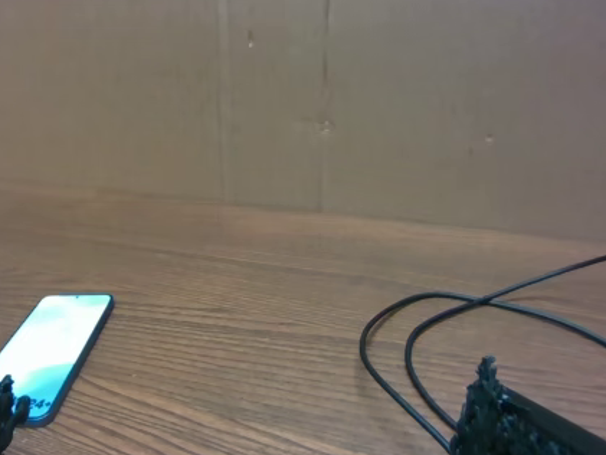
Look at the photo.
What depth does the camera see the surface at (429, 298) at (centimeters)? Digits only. 46.8
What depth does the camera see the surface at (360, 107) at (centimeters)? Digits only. 59.6
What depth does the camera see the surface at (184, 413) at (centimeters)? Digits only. 32.6
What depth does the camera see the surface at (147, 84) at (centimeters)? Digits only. 65.7
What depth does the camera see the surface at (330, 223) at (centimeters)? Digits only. 62.7
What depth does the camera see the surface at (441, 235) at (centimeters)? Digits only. 59.6
